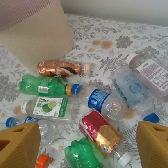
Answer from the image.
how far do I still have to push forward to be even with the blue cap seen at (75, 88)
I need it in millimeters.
Around 314 millimeters forward.
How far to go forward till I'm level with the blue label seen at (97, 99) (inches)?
10.1 inches or so.
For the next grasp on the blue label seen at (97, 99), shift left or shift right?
Looks like right.
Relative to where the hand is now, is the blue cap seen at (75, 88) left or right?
I'm going with left.
